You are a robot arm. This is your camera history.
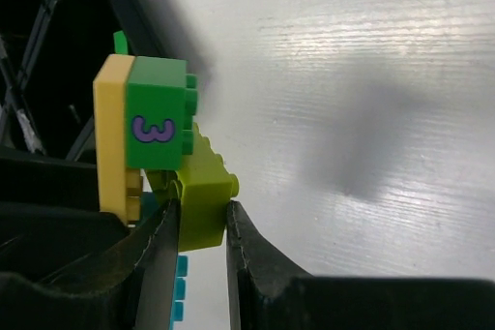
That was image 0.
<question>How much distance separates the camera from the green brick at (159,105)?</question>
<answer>126 mm</answer>
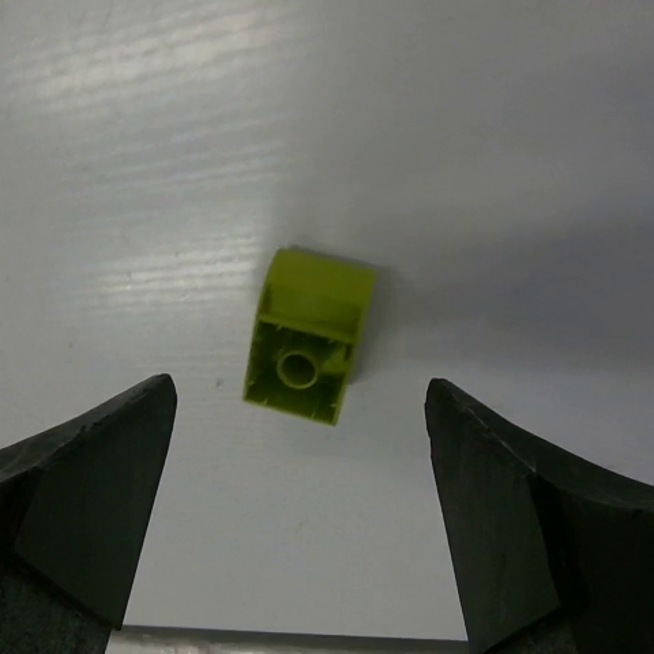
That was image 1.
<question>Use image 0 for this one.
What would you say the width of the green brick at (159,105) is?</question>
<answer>23 mm</answer>
